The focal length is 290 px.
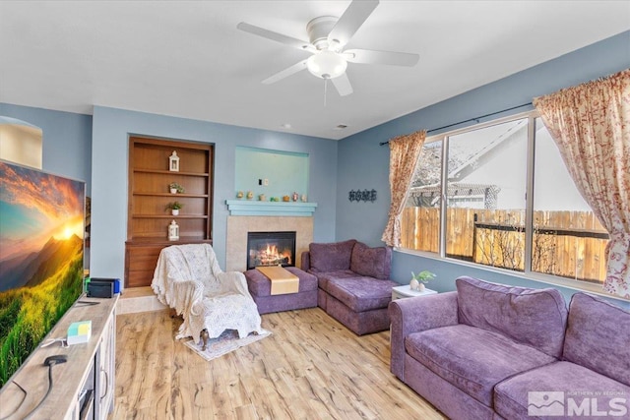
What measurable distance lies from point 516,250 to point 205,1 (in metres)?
3.15

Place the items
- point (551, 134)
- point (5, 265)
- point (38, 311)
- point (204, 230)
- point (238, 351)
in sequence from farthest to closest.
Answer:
1. point (204, 230)
2. point (238, 351)
3. point (551, 134)
4. point (38, 311)
5. point (5, 265)

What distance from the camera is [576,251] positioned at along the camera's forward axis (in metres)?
2.34

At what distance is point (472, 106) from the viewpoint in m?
3.04

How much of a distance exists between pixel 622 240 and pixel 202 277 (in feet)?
13.0

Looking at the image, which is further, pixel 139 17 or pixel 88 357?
pixel 139 17

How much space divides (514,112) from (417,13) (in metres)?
1.46

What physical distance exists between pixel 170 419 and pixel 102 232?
2.87m

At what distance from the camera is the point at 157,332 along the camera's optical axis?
320 centimetres

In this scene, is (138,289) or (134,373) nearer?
(134,373)

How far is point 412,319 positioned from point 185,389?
72.3 inches

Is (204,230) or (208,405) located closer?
(208,405)

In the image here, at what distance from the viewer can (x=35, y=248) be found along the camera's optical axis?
117 centimetres

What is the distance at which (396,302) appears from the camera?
2404 mm

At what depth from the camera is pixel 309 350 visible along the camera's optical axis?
2885 mm

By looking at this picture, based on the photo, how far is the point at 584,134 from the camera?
212 cm

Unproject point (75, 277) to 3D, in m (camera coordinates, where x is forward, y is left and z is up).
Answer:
(1.71, 1.39, -0.39)

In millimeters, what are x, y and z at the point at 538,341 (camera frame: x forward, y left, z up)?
(2021, -1540, -907)

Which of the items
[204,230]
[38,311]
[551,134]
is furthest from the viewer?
[204,230]

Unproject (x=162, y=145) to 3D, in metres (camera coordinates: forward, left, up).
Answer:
(4.40, 2.28, 0.97)

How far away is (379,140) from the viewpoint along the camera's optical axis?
173 inches

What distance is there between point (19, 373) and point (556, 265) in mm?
3387

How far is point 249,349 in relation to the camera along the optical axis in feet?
9.37
